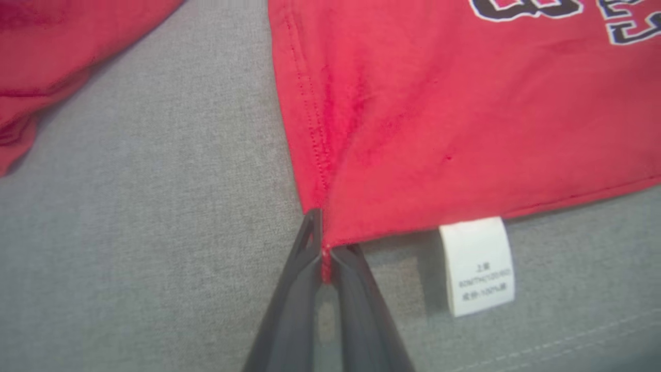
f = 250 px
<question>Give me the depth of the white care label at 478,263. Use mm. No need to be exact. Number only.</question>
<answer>86</answer>
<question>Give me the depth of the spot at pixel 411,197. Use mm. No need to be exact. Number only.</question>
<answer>101</answer>
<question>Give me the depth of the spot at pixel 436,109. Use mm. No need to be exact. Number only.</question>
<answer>123</answer>
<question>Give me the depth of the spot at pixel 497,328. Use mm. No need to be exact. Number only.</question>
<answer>99</answer>
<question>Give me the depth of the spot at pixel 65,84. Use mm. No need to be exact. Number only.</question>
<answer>148</answer>
